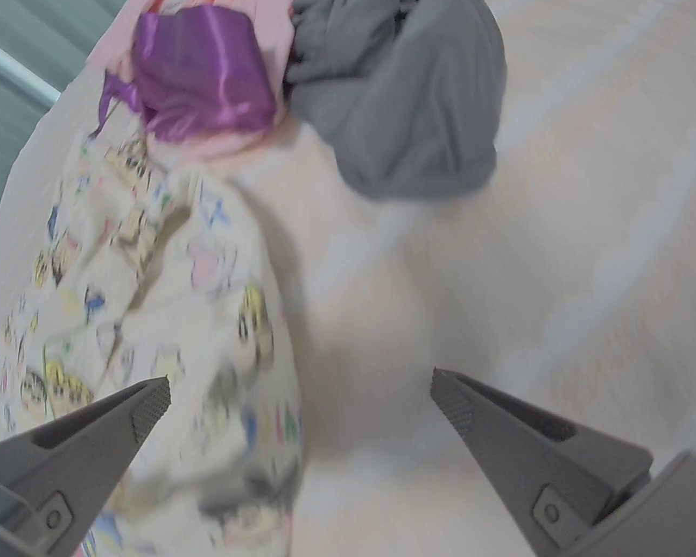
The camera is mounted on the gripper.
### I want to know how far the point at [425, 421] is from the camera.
9.7 centimetres

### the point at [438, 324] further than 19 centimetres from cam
no

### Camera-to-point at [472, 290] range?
10.3 centimetres

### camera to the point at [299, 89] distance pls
11.1 centimetres

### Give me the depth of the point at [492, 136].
10.6 centimetres

